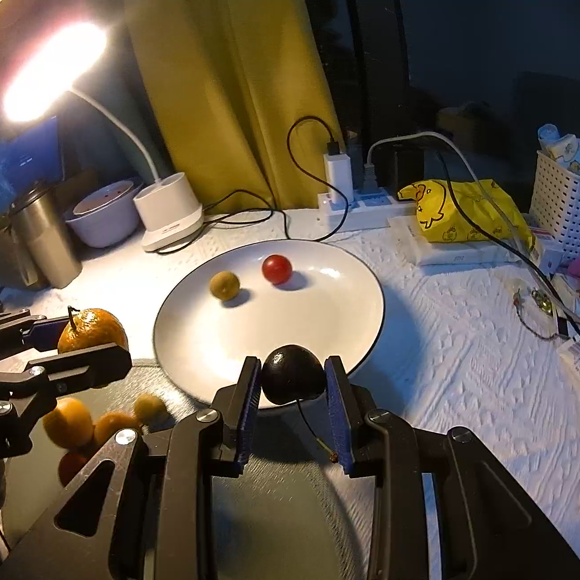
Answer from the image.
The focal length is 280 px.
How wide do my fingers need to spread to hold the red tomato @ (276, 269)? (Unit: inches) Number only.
1.1
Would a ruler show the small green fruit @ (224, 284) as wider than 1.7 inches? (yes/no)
no
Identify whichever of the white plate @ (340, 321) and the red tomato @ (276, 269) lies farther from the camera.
red tomato
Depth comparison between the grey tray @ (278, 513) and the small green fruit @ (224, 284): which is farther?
small green fruit
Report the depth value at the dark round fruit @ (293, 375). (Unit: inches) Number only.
4.3
